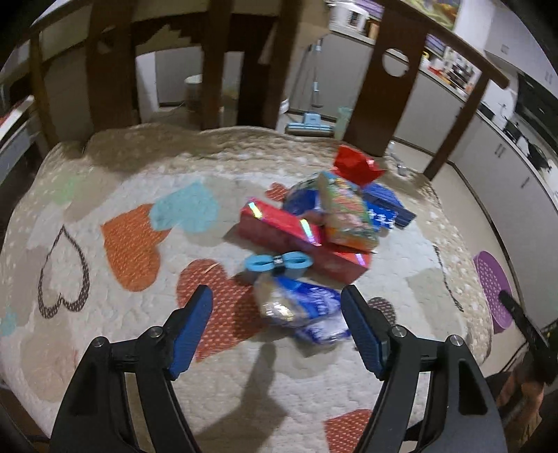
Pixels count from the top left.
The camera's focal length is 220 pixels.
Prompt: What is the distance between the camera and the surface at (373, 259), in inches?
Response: ~9.7 in.

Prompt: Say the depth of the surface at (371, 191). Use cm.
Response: ~27.6 cm.

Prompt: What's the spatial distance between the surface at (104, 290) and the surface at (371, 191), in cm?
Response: ~35.3 cm.

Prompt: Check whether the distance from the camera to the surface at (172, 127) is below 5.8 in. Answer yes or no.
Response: No.

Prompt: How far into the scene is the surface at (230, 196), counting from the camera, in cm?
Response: ~26.9 cm.

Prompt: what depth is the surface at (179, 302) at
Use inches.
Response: ~6.9 in.

